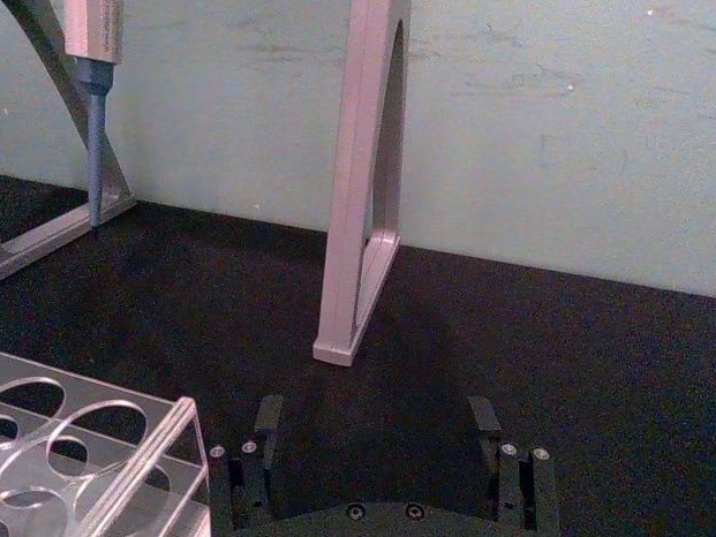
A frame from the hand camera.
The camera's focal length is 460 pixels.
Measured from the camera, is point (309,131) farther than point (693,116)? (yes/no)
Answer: Yes
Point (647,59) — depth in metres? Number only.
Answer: 0.321
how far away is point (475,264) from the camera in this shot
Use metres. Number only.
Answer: 0.404
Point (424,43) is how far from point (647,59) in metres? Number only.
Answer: 0.159
